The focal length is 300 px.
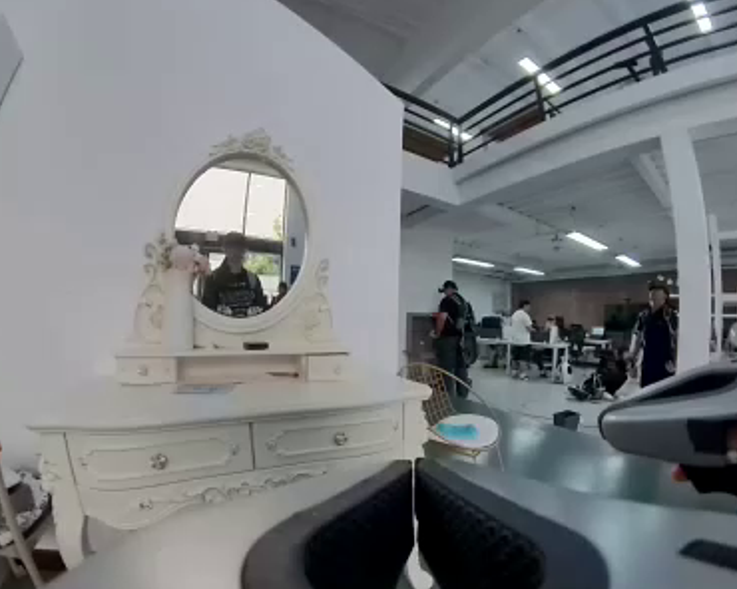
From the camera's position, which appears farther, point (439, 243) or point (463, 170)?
point (439, 243)

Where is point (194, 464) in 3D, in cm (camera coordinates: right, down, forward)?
(-37.7, 34.5, 54.2)

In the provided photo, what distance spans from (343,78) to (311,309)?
1026 mm

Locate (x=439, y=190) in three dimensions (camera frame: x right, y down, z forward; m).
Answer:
(0.819, -1.266, 3.456)

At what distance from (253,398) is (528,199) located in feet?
13.416

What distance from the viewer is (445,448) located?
3.462ft

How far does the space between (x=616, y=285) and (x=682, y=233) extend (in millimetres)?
4588

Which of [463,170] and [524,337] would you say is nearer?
[463,170]

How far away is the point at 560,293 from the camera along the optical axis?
536.5 centimetres

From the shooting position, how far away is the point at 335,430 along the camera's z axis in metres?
0.684

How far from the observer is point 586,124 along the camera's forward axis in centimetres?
191.0

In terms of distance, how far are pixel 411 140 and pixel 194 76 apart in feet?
10.112

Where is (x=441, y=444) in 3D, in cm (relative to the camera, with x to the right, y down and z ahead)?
(27.5, 59.1, 106.4)

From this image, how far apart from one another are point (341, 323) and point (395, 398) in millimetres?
460

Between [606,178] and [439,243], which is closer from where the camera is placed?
[606,178]

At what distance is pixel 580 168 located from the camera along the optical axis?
7.277 ft

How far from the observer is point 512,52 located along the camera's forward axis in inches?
108.10

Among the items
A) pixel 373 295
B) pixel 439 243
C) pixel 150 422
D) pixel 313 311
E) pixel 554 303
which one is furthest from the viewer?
pixel 554 303

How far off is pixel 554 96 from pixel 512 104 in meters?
0.524

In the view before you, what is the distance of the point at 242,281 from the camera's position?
1024 mm

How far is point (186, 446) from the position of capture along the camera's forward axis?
54.0 cm

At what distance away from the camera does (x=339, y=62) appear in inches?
47.60

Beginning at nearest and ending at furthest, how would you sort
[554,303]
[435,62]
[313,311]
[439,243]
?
[313,311]
[435,62]
[439,243]
[554,303]
